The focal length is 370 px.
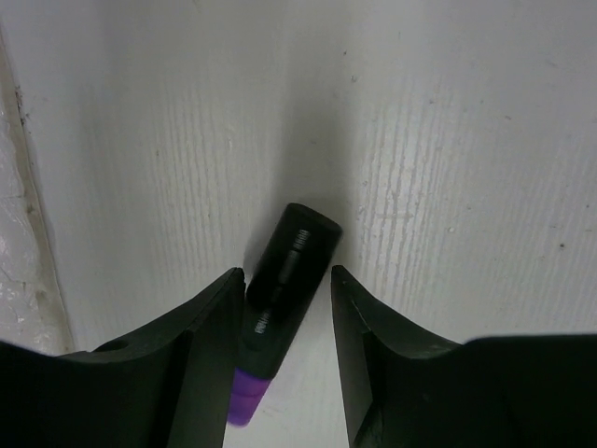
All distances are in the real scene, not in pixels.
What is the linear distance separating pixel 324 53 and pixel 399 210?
0.064 m

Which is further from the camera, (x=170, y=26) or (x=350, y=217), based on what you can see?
(x=350, y=217)

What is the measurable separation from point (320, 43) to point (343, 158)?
4.0cm

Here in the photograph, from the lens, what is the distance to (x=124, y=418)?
54 millimetres

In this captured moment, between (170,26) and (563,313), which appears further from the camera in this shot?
(563,313)

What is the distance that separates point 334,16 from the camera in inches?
4.71

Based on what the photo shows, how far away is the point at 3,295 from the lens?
0.163 meters

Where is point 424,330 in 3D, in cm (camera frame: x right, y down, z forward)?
(2.8, 2.3, 8.2)

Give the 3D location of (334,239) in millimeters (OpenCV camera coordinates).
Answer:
(13, 5, 139)

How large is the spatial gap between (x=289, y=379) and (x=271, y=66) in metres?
0.138

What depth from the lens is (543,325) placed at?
16.1 cm

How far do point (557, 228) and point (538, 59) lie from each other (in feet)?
0.212

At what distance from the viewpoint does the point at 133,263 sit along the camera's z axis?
0.511ft

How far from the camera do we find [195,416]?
7.8 cm

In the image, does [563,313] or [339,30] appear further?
[563,313]

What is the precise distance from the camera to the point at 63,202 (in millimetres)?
147

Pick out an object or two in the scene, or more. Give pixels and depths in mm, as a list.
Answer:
- marker [287, 280]: 137 mm

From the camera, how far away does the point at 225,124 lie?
133 mm
